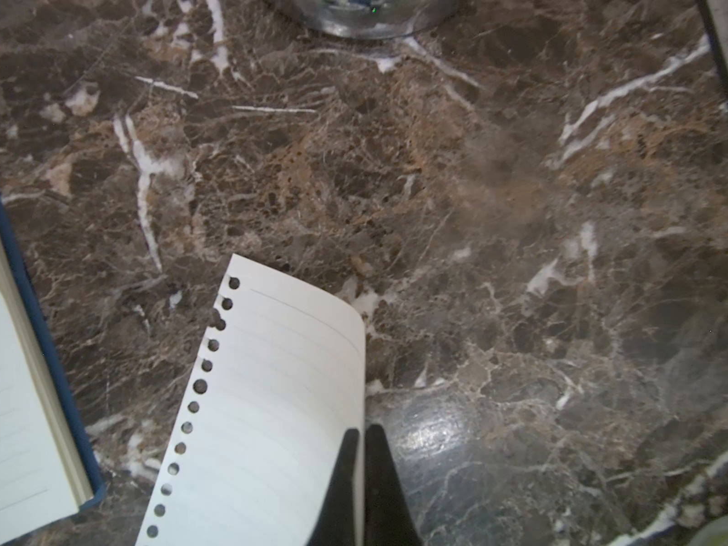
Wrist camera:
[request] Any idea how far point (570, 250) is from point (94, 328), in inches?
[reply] 9.0 in
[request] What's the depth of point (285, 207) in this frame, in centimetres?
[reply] 14.5 cm
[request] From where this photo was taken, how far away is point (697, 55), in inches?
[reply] 6.0 in
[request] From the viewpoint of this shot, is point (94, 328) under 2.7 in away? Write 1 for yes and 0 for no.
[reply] 0
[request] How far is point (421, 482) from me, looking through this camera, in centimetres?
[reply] 14.6 cm
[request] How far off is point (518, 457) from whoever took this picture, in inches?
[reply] 5.8 in
